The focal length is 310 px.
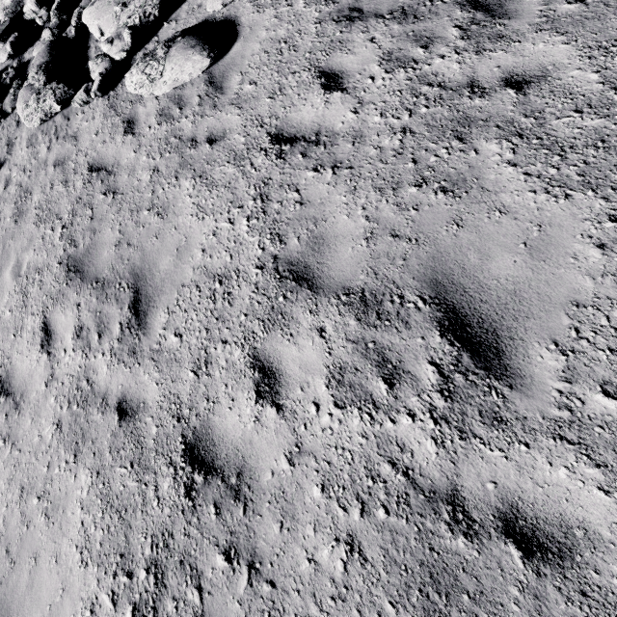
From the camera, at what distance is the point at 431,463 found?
7.80 feet

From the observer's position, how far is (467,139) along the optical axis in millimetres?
3279

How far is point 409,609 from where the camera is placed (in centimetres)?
210

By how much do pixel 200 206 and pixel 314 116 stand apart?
6.75ft

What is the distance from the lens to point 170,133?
215 inches

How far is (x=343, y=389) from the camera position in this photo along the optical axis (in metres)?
2.83

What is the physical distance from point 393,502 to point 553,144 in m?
3.51

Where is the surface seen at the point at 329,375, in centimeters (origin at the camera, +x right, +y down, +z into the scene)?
(20, 64, 292)

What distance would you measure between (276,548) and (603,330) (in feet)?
10.0

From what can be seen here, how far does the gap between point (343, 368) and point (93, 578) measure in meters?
3.28

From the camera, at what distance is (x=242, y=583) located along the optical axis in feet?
8.37

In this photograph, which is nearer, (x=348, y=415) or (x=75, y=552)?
(x=348, y=415)

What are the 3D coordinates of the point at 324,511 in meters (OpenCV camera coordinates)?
(0.13, 1.67, 2.54)

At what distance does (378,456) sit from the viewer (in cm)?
254

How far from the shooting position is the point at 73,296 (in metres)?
4.96

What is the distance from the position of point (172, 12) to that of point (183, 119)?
11.3 ft

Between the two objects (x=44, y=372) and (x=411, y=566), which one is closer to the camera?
(x=411, y=566)

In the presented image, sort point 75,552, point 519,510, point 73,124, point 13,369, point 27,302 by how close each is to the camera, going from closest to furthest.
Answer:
point 519,510, point 75,552, point 13,369, point 27,302, point 73,124

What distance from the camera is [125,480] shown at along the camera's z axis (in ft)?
11.1

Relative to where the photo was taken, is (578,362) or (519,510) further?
(578,362)

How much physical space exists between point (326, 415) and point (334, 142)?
11.0ft

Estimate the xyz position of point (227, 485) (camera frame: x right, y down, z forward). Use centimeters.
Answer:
(-78, 168, 294)

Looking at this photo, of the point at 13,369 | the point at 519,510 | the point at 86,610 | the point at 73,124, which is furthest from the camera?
the point at 73,124
